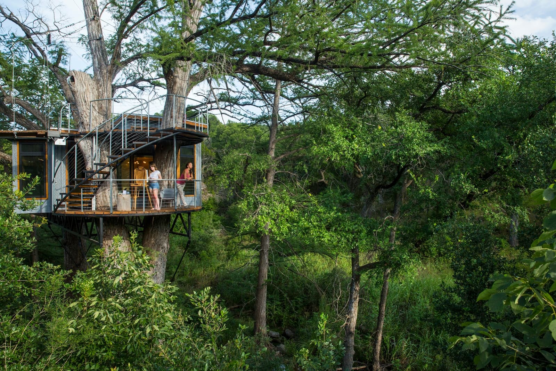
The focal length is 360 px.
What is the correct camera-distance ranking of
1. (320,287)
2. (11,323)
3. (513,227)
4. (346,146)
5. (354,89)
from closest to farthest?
1. (11,323)
2. (513,227)
3. (346,146)
4. (354,89)
5. (320,287)

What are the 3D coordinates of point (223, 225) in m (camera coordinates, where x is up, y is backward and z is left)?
(-2.47, -22.28, 3.39)

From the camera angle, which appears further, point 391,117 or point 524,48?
point 391,117

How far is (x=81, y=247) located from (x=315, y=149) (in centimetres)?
758

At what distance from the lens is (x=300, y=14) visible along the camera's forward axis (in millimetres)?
7617

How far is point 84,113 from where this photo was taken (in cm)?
1005

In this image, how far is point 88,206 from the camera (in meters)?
10.6

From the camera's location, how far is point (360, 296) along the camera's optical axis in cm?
1416

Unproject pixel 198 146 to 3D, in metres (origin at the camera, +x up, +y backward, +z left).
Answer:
(1.34, -12.21, 2.70)

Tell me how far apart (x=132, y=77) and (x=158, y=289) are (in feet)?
38.1

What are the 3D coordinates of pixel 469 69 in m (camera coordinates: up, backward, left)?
(2.93, -9.02, -4.85)

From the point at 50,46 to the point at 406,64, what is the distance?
38.4ft

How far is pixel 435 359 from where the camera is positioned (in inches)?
426

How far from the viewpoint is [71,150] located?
1033cm

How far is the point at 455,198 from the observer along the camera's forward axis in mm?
8570

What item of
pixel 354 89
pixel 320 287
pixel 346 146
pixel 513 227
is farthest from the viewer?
pixel 320 287

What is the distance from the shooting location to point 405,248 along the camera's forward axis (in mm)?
9227

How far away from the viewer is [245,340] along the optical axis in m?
5.38

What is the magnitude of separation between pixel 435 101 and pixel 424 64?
2187 mm

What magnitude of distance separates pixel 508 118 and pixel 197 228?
17596mm

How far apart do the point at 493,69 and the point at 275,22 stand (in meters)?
5.37

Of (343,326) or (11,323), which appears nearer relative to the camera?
(11,323)

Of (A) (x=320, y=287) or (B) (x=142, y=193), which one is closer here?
(B) (x=142, y=193)
